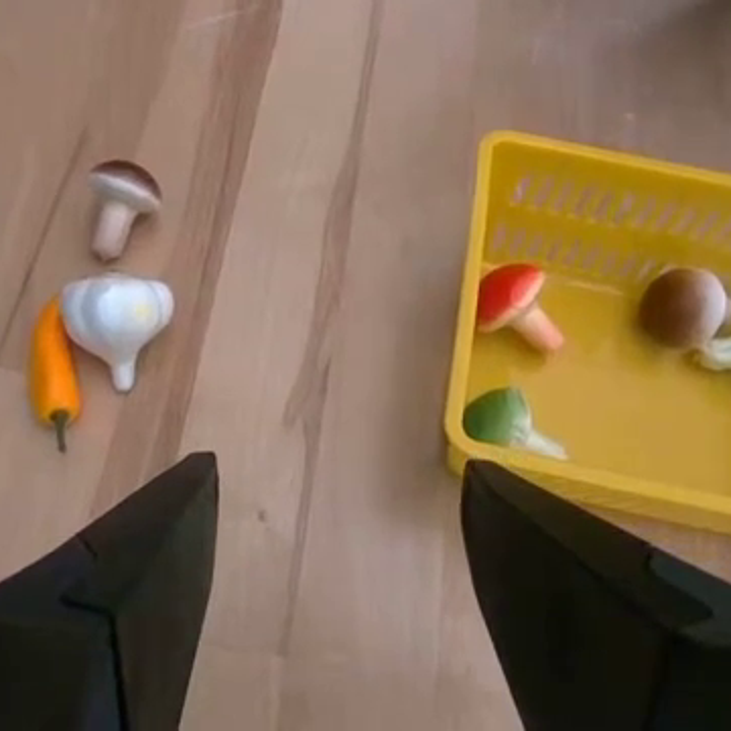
How far are the gripper fingertips from the red-capped mushroom @ (x=514, y=299)?
A. 27.8 cm
B. 14.1 cm
Answer: B
How far forward along the approach axis does the brown-capped mushroom @ (x=689, y=307) sit relative to the gripper's fingertips?
A. 12.5 cm
B. 18.4 cm
C. 27.1 cm
Answer: A
